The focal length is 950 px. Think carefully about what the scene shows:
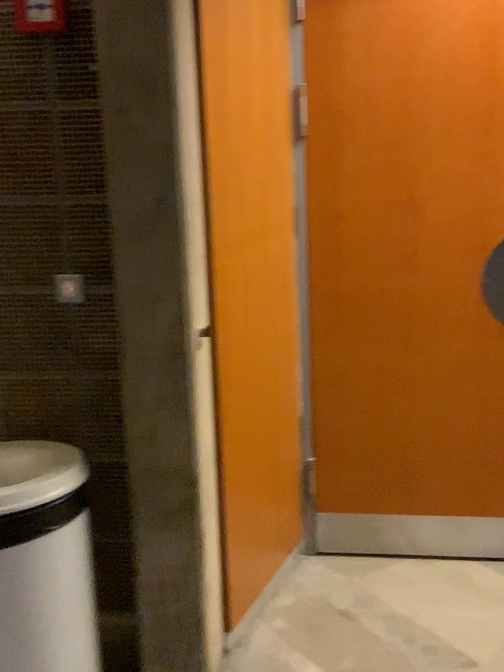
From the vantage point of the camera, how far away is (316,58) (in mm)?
2974

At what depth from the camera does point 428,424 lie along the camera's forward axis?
3.24 metres

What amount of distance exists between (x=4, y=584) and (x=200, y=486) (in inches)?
23.1

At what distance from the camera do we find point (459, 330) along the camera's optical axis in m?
3.14

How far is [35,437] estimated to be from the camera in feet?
9.18

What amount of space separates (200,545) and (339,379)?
882mm

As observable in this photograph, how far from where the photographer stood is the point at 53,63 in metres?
2.53

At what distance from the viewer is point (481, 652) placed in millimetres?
2776

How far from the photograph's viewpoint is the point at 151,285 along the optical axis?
229cm

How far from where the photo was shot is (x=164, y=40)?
7.02ft

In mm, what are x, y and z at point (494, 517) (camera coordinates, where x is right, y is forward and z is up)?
(838, 3297, -627)

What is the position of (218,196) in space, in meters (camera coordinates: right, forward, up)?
(-0.09, 2.64, 0.39)

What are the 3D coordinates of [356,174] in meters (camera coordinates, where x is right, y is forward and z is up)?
(0.34, 3.06, 0.52)

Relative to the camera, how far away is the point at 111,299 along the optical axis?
263cm

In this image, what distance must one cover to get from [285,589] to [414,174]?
1423 millimetres

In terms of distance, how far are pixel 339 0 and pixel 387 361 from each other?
1.17 metres
